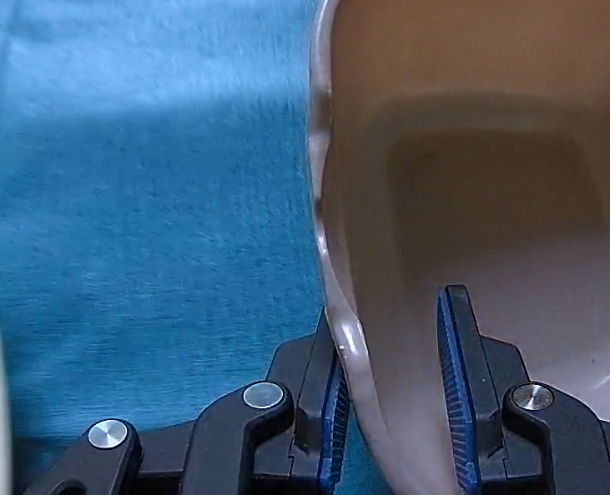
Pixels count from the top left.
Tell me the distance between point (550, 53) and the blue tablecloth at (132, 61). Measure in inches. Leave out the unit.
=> 5.9
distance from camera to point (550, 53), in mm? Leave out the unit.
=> 135
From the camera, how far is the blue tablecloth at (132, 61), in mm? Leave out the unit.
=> 182
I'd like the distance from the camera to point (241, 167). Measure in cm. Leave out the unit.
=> 17.8
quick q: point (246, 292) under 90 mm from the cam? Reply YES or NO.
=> NO
